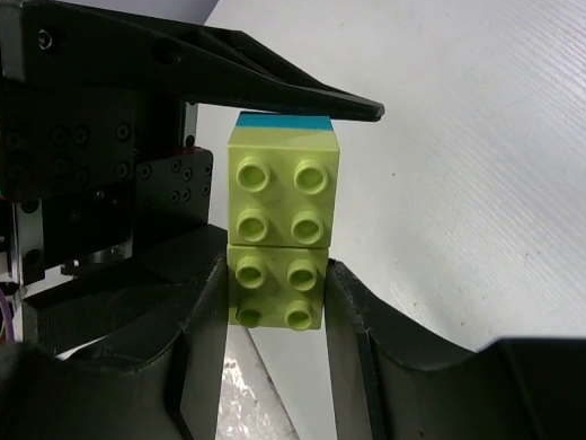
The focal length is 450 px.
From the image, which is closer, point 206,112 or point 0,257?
point 0,257

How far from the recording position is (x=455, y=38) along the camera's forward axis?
1.200 ft

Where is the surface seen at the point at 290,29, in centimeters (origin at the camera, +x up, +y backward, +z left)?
(21.5, -49.5, 0.3)

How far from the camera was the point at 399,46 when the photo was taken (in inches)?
15.75

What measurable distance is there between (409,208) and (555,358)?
1.151ft

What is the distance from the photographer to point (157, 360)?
0.067 metres

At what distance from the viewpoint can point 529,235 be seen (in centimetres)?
31.4

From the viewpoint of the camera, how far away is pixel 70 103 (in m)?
0.140

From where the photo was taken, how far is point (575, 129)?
0.994ft

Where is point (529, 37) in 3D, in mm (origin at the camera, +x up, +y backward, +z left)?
(135, -329, -175)

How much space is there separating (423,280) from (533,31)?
204 mm

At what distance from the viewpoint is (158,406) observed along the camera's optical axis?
6.5cm

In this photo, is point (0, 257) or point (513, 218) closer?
point (0, 257)

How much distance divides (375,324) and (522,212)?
0.893 ft

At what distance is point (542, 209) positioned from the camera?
0.310m

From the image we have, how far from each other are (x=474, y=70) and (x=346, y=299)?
312 mm

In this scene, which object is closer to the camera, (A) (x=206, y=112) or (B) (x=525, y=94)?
(B) (x=525, y=94)
